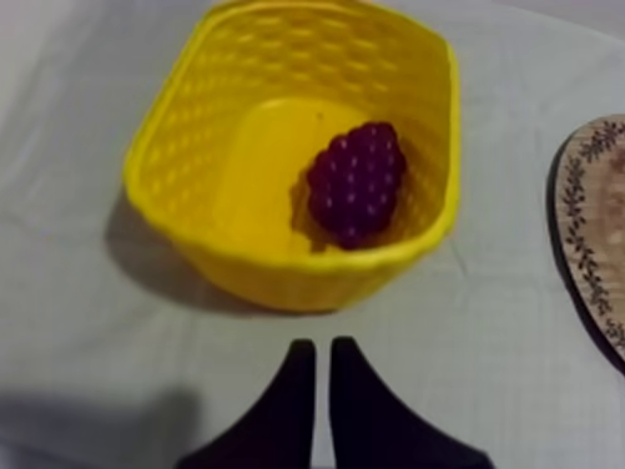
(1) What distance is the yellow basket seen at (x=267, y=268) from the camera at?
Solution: About 9.4 inches
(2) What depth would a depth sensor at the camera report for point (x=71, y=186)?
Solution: About 15.1 inches
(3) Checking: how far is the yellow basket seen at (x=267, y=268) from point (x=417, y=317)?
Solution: About 5.8 inches
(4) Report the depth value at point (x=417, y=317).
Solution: About 13.3 inches
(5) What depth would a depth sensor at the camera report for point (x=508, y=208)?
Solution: About 15.1 inches
